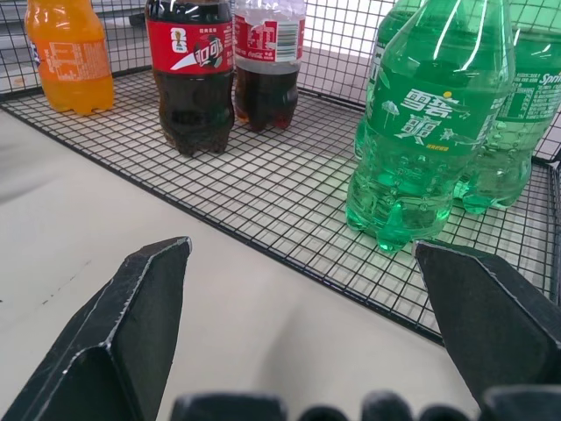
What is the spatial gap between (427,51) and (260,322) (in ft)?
0.483

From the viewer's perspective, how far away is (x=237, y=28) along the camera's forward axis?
29.9 centimetres

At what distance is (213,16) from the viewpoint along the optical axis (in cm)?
24.5

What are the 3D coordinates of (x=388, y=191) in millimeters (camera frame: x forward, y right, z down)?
(198, 64, -11)

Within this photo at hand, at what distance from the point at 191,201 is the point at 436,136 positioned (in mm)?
157

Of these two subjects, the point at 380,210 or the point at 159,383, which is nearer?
the point at 159,383

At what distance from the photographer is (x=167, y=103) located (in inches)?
10.20

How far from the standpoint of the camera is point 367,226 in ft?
0.709

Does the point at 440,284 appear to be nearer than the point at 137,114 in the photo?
Yes

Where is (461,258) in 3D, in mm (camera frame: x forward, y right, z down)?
(82, 44, 11)

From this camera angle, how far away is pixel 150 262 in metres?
0.077

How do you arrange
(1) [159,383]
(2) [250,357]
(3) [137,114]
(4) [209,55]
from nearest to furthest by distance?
(1) [159,383] < (2) [250,357] < (4) [209,55] < (3) [137,114]

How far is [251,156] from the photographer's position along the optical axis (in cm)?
30.8

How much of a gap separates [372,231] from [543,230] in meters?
0.137

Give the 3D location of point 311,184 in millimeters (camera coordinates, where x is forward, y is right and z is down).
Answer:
(278, 28, -22)

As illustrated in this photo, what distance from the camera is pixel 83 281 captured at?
7.08 inches

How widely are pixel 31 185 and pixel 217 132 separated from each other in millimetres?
141

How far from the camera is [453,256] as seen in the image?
0.085 m

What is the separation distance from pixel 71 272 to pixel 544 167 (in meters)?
0.399

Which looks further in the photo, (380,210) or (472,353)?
(380,210)

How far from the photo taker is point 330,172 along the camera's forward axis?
0.297 metres

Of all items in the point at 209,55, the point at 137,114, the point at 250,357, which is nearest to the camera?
the point at 250,357

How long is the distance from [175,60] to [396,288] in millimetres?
211
